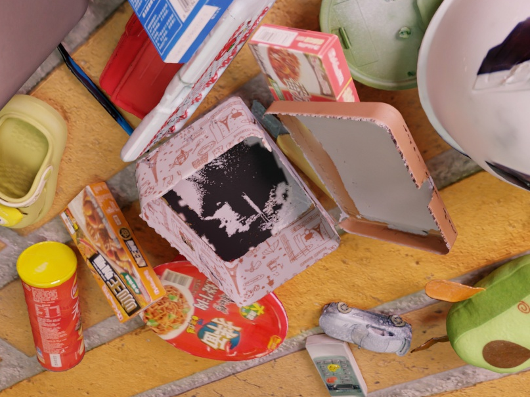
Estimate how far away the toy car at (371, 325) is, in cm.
77.3
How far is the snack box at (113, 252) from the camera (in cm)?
70.2
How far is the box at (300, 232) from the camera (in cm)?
56.2
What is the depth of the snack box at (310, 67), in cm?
52.5
